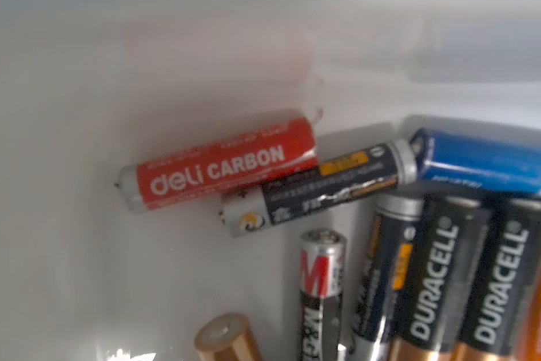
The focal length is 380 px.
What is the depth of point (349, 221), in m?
0.091
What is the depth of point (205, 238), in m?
0.091
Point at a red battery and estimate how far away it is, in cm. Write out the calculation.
Position in the image: (272, 152)
Opposite edges: (123, 194), (315, 140)
Size in the image = √((315 − 123)² + (194 − 140)²) = 199 px
Real size ≈ 4.3 cm
Depth = focal length × real size ÷ size in the image = 380 × 4.3 ÷ 199 = 8.2 cm
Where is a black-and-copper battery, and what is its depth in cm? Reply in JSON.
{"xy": [524, 219], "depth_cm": 8.3}
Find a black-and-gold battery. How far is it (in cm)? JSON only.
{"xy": [455, 217], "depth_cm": 8.4}
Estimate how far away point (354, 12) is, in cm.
8.0
